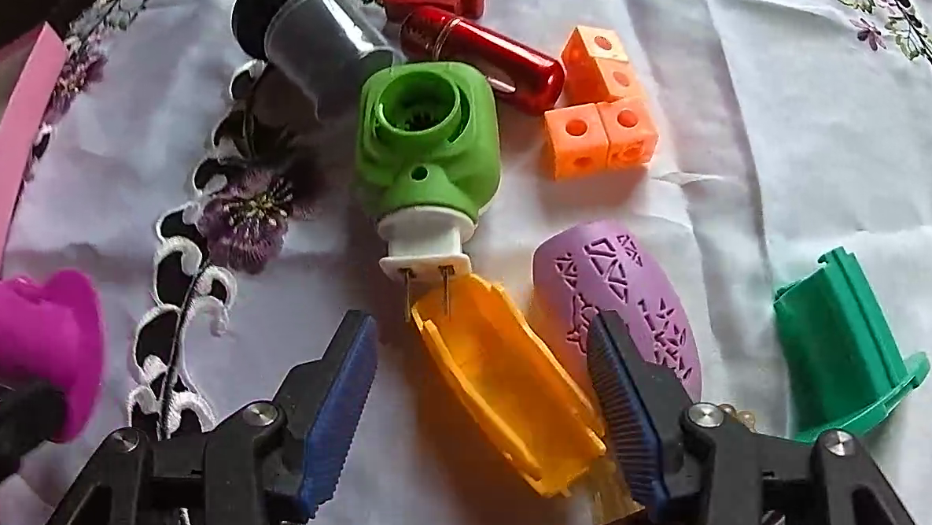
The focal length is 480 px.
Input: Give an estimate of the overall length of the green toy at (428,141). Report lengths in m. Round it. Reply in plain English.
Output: close to 0.07 m
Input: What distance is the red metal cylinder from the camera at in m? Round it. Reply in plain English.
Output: It's 0.18 m away.
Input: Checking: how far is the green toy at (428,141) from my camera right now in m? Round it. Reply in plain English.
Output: The camera is 0.15 m from the green toy at (428,141).
